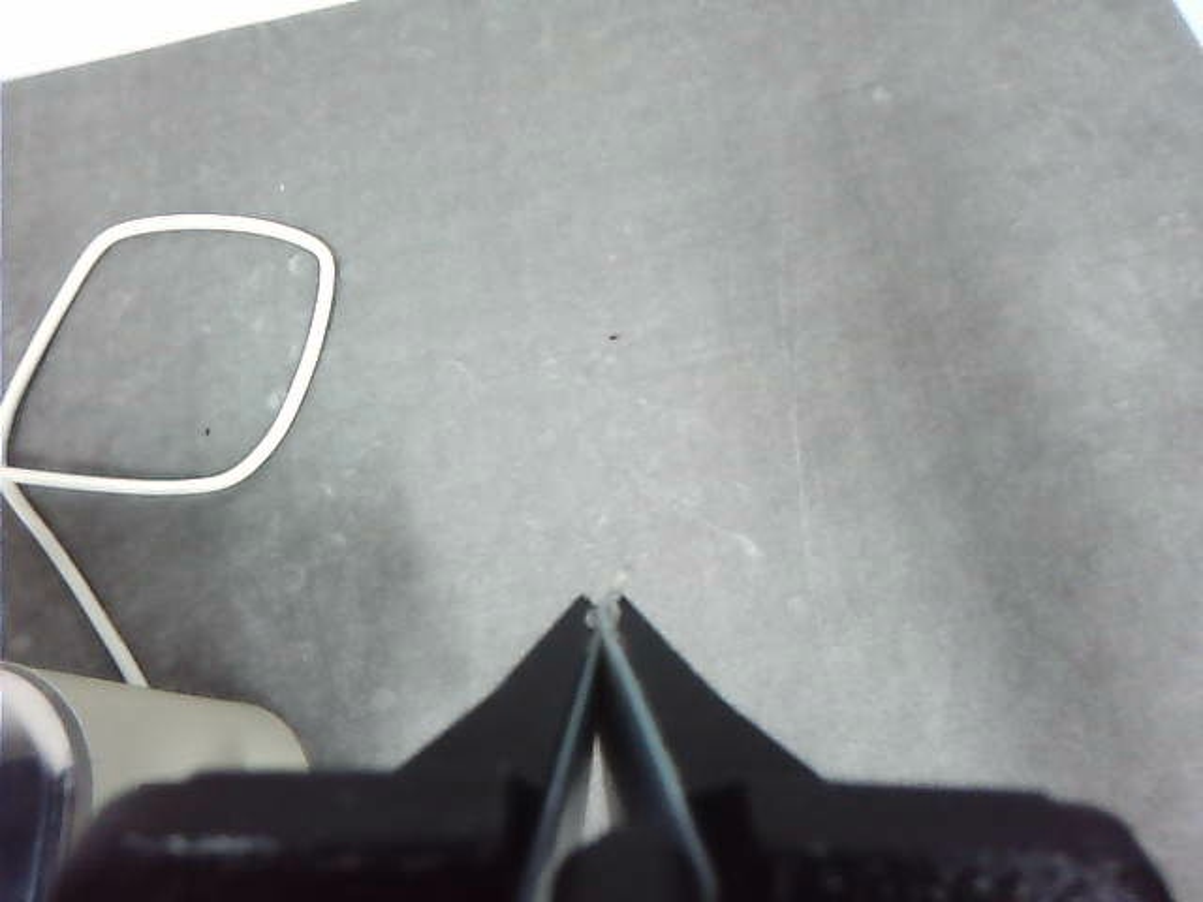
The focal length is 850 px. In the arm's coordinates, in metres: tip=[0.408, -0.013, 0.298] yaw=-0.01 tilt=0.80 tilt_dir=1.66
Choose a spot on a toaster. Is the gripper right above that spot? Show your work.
Toaster: pixel (130, 743)
Going straight down, the gripper lands at: (672, 752)
Error right in the picture ~ -0.159 m
Error up in the picture ~ -0.008 m
Picture right, in the arm's axes = (cos(yaw), sin(yaw)) = (cos(-0.01), sin(-0.01)) = (1.000, -0.010)
Picture up, in the arm's axes = (-sin(yaw), cos(yaw)) = (0.010, 1.000)
Move = error right * picture right + error up * picture up = -0.159 * (1.000, -0.010) + (-0.008) * (0.010, 1.000) = (-0.159, -0.006) m
Goal = tip + move = (0.408, -0.013) + (-0.159, -0.006) = (0.249, -0.019) m
Length of the move = sqrt((-0.159)**2 + (-0.006)**2) = 0.159 m
Lined up (within 0.02 m)? 0.159 >= 0.02, so no
